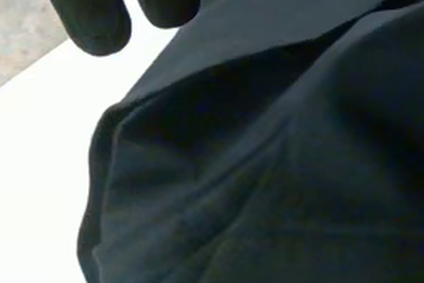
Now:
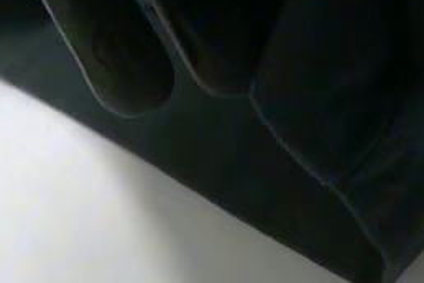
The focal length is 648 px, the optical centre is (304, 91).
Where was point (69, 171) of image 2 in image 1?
out of view
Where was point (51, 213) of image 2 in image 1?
out of view
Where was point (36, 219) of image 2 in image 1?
out of view
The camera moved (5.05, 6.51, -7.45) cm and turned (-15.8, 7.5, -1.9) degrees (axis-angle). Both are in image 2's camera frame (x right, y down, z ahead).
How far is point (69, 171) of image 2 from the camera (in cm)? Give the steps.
Same point in image 1: out of view, so can't triangulate
Depth ≈ 20.0 cm
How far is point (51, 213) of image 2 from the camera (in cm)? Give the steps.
Same point in image 1: out of view, so can't triangulate
Depth ≈ 19.0 cm
